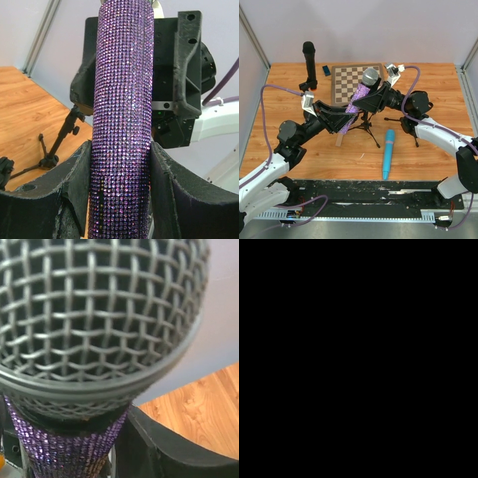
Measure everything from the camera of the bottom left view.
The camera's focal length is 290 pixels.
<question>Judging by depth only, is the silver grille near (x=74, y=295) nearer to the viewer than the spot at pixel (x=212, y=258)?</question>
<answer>yes</answer>
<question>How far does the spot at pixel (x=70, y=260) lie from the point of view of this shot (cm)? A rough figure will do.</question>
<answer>5 centimeters</answer>
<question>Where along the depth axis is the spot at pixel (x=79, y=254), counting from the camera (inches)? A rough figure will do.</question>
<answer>2 inches</answer>
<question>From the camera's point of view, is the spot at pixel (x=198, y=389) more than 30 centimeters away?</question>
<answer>yes</answer>
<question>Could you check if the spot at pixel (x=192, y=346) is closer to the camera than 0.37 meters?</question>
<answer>no</answer>
